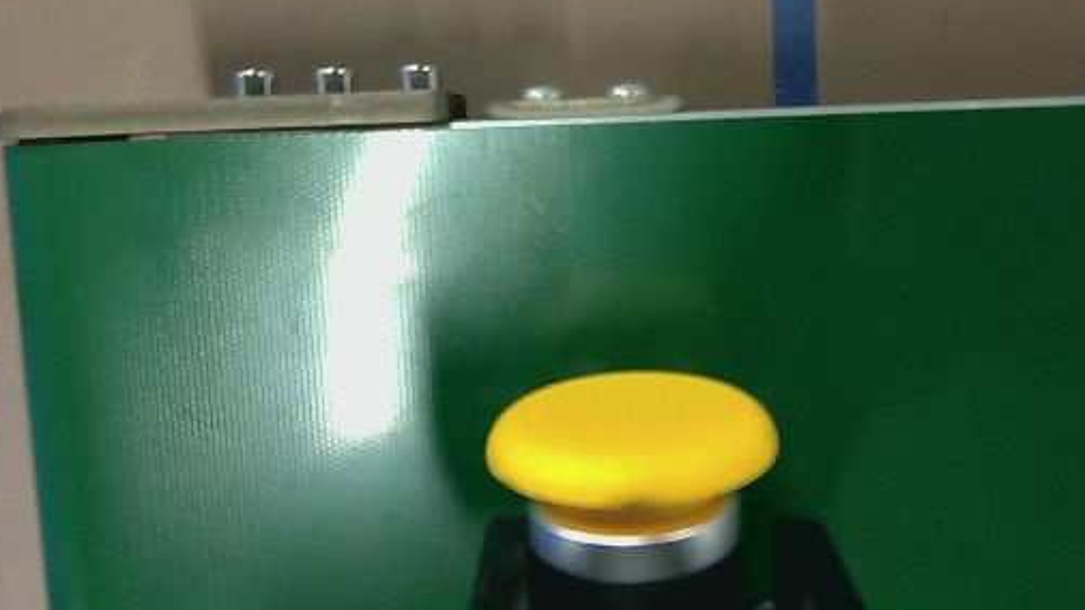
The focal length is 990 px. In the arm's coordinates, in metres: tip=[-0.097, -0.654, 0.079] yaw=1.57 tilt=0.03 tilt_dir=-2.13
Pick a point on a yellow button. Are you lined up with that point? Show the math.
Yellow button: pixel (632, 443)
Going straight down, the gripper lands at: (669, 574)
Error right in the picture ≈ -0.006 m
Error up in the picture ≈ 0.026 m
Picture right, in the arm's axes = (cos(yaw), sin(yaw)) = (cos(1.57), sin(1.57)) = (0.001, 1.000)
Picture up, in the arm's axes = (-sin(yaw), cos(yaw)) = (-1.000, 0.001)
Move = error right × picture right + error up × picture up = -0.006 × (0.001, 1.000) + 0.026 × (-1.000, 0.001) = (-0.026, -0.006) m
New position = tip + move = (-0.097, -0.654) + (-0.026, -0.006) = (-0.123, -0.660) m
Distance to move = √((-0.026)² + (-0.006)²) = 0.027 m
Lined up (within 0.02 m)? 0.027 ≥ 0.02, so no
